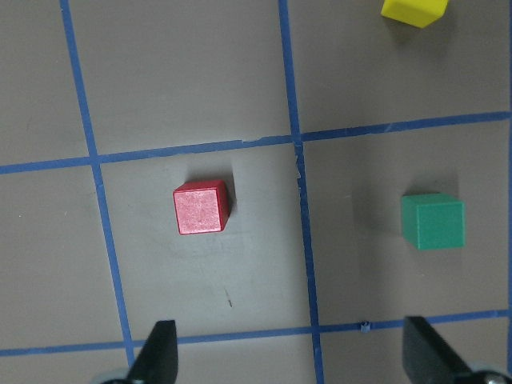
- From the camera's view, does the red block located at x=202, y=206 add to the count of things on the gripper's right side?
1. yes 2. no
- 2.
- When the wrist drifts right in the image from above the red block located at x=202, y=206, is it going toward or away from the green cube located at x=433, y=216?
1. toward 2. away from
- 1.
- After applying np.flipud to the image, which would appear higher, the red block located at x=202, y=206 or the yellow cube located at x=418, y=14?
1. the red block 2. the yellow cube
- 1.
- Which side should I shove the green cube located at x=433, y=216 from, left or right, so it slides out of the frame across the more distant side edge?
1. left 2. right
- 2.
